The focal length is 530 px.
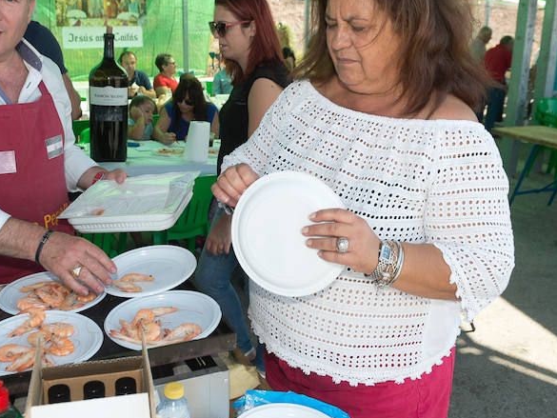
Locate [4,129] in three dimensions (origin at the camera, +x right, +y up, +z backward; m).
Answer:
(-0.92, 0.27, -1.71)

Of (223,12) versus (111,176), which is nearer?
(111,176)

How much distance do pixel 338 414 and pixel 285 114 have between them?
39.3 inches

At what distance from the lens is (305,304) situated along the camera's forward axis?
1552 mm

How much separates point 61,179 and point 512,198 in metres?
6.36

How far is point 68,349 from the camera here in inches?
48.6

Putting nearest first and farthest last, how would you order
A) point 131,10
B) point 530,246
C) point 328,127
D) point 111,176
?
point 328,127 < point 111,176 < point 530,246 < point 131,10

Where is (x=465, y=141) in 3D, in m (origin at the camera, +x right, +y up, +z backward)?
(0.48, 0.18, -1.44)

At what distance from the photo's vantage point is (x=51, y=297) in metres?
1.45

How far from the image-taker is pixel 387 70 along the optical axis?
1.55 meters

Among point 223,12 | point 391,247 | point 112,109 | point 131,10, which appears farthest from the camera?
point 131,10

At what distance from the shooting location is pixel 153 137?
5.31 meters

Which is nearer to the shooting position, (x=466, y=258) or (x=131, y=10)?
(x=466, y=258)

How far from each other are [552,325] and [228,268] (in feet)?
8.45

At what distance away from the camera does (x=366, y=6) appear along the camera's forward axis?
4.81ft

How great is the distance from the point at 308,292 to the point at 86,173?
4.24 feet

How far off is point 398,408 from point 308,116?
2.96 ft

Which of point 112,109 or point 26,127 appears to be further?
point 112,109

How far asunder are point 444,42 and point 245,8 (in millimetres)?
1678

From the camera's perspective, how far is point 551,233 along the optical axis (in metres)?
6.13

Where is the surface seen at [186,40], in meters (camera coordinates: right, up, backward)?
(-1.73, 3.15, -9.70)

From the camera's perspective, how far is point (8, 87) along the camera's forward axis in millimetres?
1825

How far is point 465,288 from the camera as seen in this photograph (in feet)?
4.48
